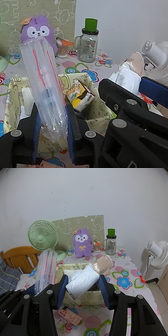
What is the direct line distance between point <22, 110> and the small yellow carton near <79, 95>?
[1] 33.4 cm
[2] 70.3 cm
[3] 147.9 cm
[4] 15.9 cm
[4] 15.9 cm
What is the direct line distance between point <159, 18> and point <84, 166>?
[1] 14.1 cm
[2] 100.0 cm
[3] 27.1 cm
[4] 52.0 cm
[2] 100.0 cm
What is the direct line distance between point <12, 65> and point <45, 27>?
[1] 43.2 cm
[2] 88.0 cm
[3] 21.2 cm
[3] 21.2 cm
